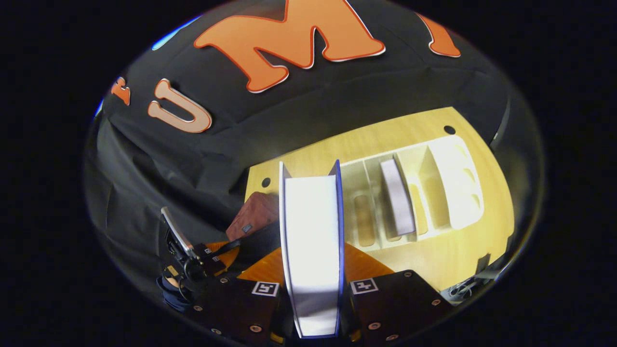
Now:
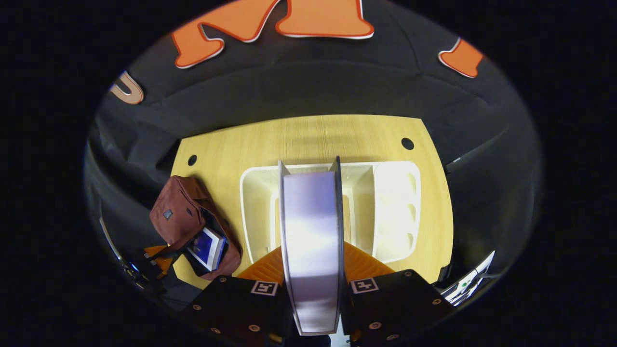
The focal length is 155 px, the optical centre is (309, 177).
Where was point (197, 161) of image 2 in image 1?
[272, 182]
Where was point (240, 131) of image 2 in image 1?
[308, 149]
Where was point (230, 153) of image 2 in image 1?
[304, 168]
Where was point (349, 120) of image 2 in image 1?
[396, 123]
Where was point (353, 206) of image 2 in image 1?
[423, 193]
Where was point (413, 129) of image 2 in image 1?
[449, 117]
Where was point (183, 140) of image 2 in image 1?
[252, 167]
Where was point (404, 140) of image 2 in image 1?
[446, 128]
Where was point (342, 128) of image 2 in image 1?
[393, 131]
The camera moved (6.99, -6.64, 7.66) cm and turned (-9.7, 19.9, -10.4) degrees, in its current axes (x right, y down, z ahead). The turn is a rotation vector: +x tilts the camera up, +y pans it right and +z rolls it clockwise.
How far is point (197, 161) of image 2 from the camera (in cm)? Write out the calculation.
Same point in image 1: (272, 182)
Lens distortion: too large to triangulate
Depth ≈ 50.8 cm
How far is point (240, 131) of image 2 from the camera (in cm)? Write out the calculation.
Same point in image 1: (308, 149)
Lens distortion: too large to triangulate
Depth ≈ 52.4 cm
